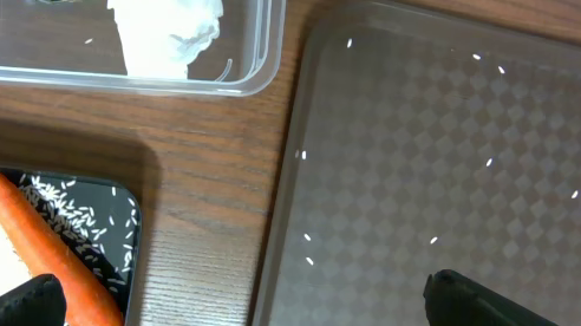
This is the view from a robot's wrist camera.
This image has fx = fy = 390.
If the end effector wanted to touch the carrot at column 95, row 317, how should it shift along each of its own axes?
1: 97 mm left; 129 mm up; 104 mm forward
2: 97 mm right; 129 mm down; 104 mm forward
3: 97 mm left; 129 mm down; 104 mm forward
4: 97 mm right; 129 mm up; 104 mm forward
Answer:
3: 97 mm left; 129 mm down; 104 mm forward
